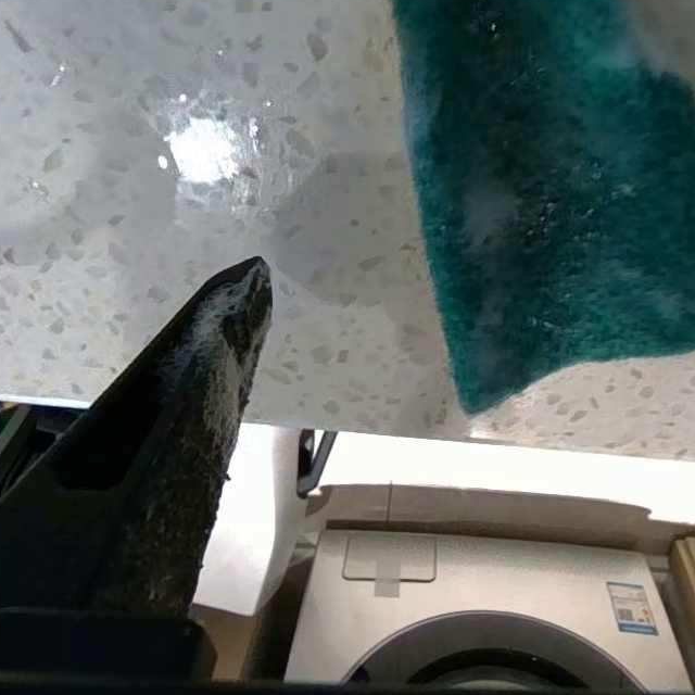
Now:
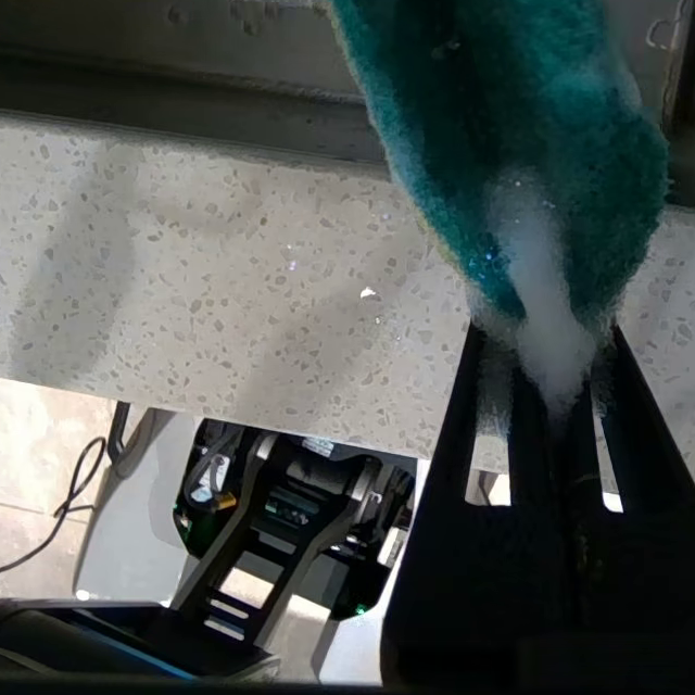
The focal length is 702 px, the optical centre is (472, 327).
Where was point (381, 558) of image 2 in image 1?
hidden
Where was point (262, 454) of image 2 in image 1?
hidden
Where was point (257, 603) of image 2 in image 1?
hidden
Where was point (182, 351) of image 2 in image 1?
out of view
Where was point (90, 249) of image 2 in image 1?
out of view
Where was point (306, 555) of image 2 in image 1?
hidden
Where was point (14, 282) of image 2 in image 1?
out of view
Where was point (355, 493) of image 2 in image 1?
hidden
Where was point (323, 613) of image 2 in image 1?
hidden
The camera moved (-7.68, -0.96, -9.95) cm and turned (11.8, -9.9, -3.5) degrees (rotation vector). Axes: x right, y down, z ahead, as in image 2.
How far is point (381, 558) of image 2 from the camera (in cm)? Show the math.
In image 1: hidden, so can't triangulate
Depth ≈ 110.2 cm
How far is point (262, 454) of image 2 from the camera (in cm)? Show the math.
In image 1: hidden, so can't triangulate
Depth ≈ 105.6 cm
